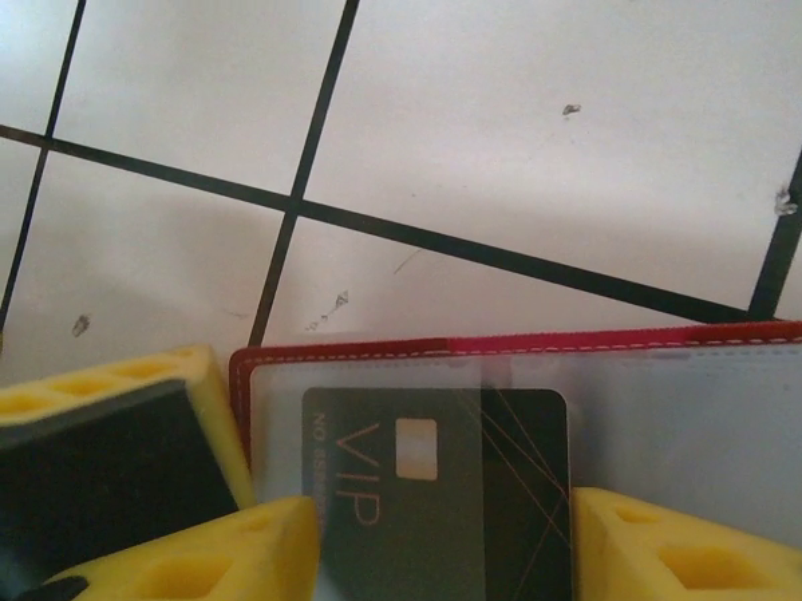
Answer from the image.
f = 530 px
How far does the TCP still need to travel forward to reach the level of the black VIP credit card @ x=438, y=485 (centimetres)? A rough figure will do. About 1 centimetre along the axis.
